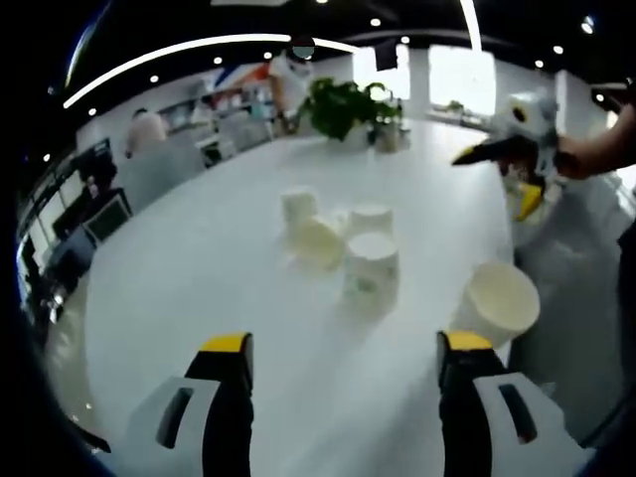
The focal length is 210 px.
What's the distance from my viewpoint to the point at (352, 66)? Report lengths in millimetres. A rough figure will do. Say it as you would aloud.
Four thousand eighty-nine millimetres
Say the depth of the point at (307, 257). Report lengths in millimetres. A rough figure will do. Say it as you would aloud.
Three hundred seventeen millimetres
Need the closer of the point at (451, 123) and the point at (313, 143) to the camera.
The point at (313, 143)
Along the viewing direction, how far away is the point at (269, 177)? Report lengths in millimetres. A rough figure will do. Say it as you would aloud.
Six hundred thirty millimetres
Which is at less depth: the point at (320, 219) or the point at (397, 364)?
The point at (397, 364)
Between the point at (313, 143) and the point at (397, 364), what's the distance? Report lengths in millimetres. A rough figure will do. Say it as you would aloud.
One thousand seven millimetres
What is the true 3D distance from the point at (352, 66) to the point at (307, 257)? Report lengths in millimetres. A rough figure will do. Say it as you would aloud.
Six thousand forty-three millimetres
